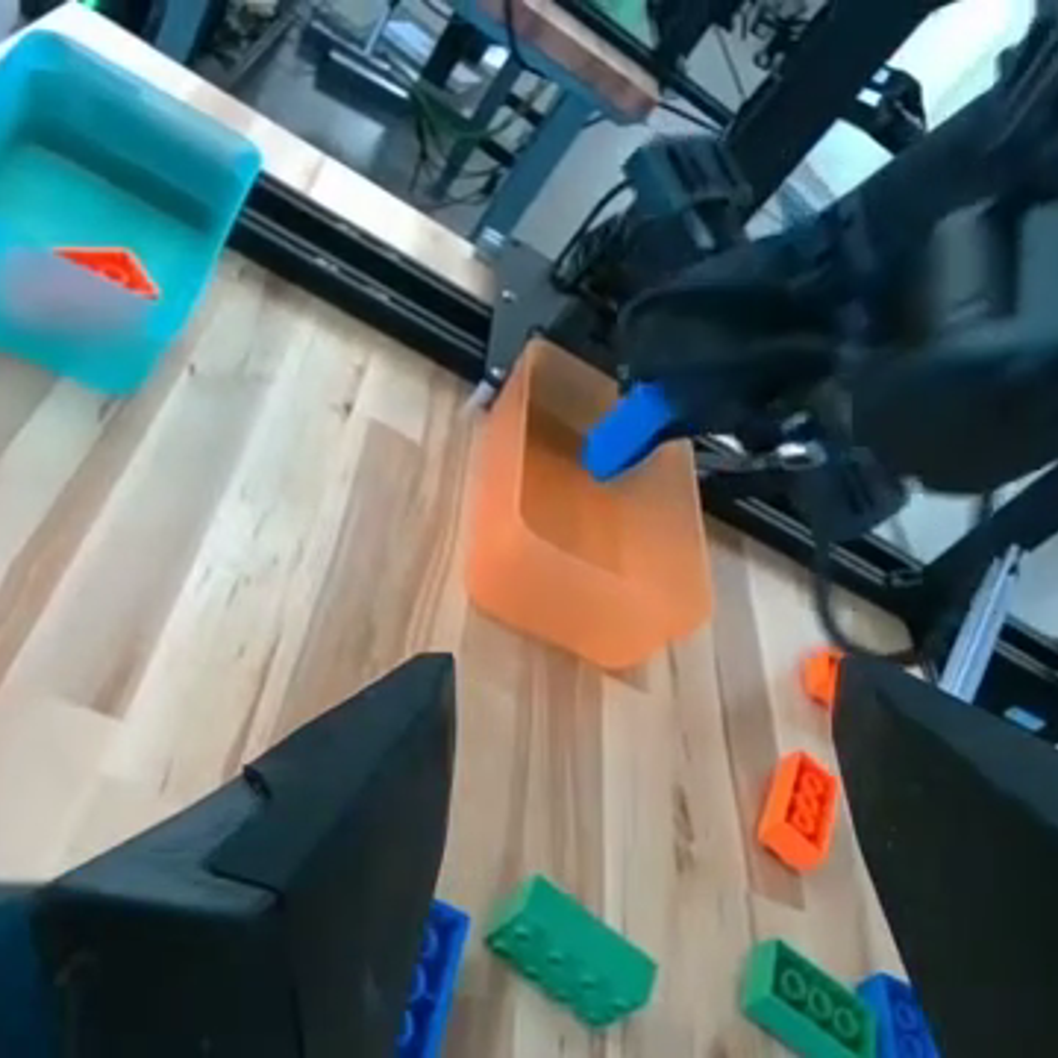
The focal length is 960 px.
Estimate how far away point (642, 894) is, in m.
0.45
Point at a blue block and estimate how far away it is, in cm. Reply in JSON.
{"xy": [442, 974], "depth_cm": 34.5}
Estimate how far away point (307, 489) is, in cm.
49.2
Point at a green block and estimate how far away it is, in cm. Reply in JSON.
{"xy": [580, 959], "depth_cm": 37.3}
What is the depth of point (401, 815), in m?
0.08
